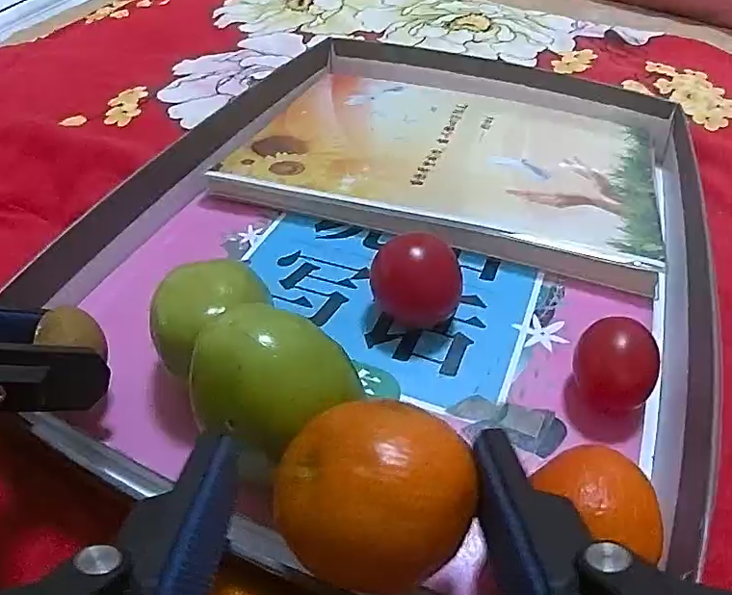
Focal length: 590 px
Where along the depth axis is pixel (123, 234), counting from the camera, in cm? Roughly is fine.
23 centimetres.
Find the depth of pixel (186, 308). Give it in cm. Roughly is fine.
17 centimetres.
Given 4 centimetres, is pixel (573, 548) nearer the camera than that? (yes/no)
No.
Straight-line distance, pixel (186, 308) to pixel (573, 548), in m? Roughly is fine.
0.12 metres.
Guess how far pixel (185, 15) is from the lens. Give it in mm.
466 millimetres.
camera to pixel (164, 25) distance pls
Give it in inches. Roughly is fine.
18 inches.
